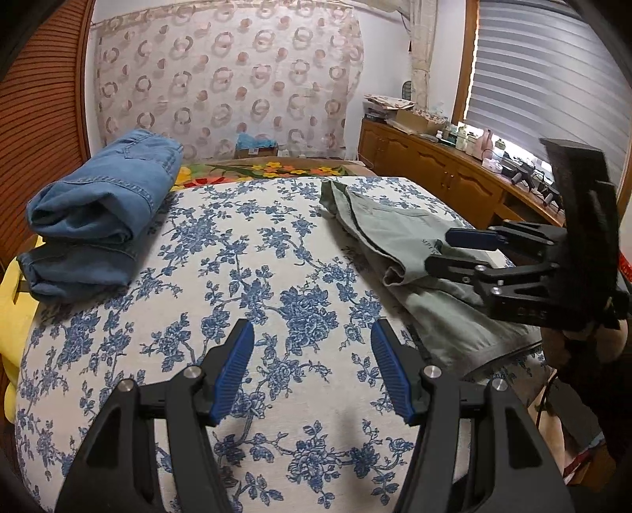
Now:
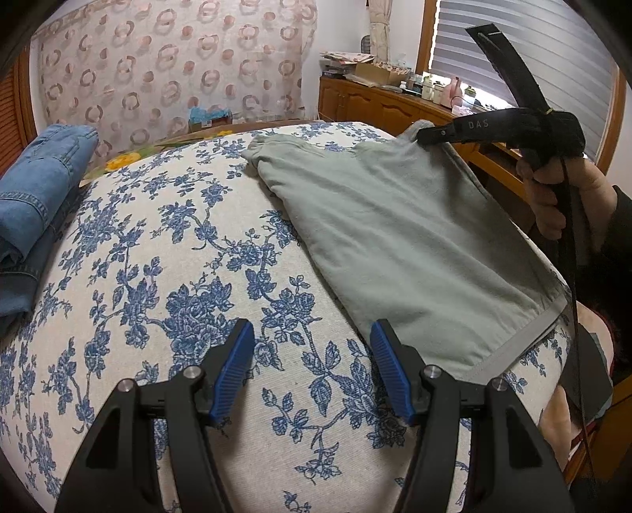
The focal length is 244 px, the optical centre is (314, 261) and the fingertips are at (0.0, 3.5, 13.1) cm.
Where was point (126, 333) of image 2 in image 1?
[246, 313]
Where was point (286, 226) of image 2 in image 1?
[360, 258]
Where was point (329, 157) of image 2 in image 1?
[384, 211]
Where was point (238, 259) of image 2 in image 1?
[330, 275]
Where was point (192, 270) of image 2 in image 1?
[297, 278]
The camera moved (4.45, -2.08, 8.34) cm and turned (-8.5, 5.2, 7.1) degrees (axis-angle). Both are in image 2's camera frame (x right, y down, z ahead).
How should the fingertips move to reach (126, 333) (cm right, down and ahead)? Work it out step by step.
Match in image 1: (246, 313)
Lens distortion: too large to triangulate
Estimated depth ≈ 11.1 cm
Right of the camera ≈ -11.5 cm
Down from the camera ≈ 4.4 cm
From the fingertips = (right, down, depth) − fingertips = (-11.5, 4.4, 11.1) − (0.0, 3.5, 13.1) = (-11.5, 0.9, -2.0) cm
Between the fingers? no
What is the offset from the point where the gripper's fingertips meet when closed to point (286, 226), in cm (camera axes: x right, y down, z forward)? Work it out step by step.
Match in image 1: (360, 258)
Lens distortion: small
Without the rotation = (360, 258) rotated by (8.5, -5.2, -7.1) degrees = (335, 217)
Shift in x = 335 − 286 = 49 px
Pixels from centre = 335 − 314 = 21 px
Depth = (focal length × move right − pixels from centre × move ahead) ÷ shift = (244 × 4.45 − 21 × 8.34) ÷ 49 = (1085.8 − 175.14) ÷ 49 = 910.66 ÷ 49 = 18.6 cm
Right of the camera = (x − centre x) × depth ÷ focal length = (286 − 314) × 18.6 ÷ 244 = -2.1 cm
Down from the camera = (y − centre y) × depth ÷ focal length = (226 − 261) × 18.6 ÷ 244 = -2.7 cm
From the fingertips = (right, down, depth) − fingertips = (-2.1, -2.7, 18.6) − (0.0, 3.5, 13.1) = (-2.1, -6.2, 5.5) cm
Between the fingers? no
